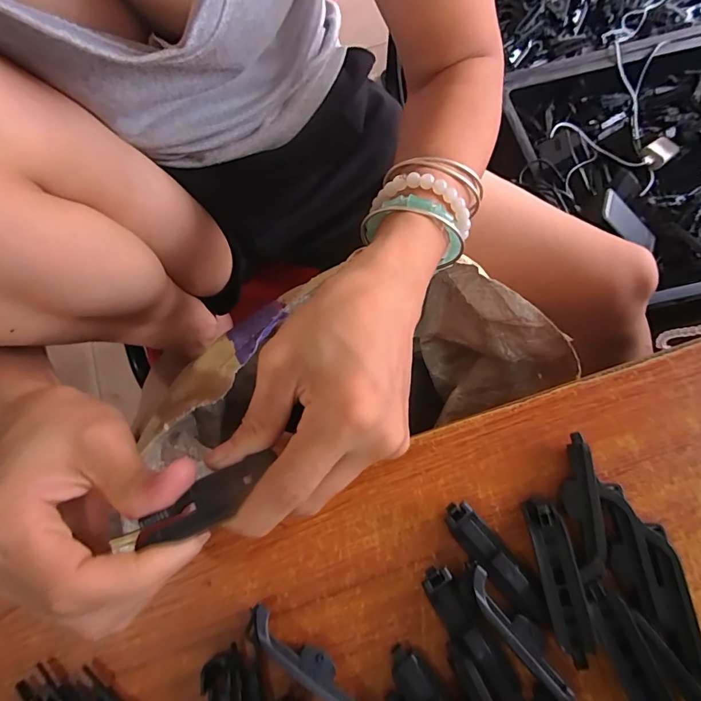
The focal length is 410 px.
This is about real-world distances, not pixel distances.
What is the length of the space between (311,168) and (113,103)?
20.3 centimetres

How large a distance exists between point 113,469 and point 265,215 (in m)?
0.265

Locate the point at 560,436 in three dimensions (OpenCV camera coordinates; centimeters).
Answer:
(12.4, 5.1, 24.5)

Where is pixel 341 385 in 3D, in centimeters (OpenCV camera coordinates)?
(-0.3, 1.3, 15.0)

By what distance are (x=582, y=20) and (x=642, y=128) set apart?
0.243 metres

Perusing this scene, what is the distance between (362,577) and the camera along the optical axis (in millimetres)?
226

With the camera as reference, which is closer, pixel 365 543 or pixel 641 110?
pixel 365 543

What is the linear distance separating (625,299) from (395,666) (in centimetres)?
36.3

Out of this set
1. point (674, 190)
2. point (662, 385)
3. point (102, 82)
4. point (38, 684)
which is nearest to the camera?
point (102, 82)

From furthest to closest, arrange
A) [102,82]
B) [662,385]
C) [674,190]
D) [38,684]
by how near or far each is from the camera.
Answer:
[674,190] > [662,385] > [38,684] > [102,82]

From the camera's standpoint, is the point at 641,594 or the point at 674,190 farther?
the point at 674,190

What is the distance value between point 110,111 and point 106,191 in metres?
0.036

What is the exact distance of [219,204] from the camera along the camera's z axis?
0.353m

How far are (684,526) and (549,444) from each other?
83 mm

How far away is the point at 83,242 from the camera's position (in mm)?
185

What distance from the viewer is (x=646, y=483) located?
0.237 metres

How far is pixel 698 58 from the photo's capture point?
732 millimetres

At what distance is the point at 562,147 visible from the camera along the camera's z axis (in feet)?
1.999

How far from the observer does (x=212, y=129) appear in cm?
27.8

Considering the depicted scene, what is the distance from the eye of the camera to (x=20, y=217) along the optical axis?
157 millimetres

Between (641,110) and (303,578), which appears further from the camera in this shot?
(641,110)

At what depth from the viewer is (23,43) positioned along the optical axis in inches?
6.17

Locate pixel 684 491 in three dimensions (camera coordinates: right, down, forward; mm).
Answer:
(189, 80, 234)
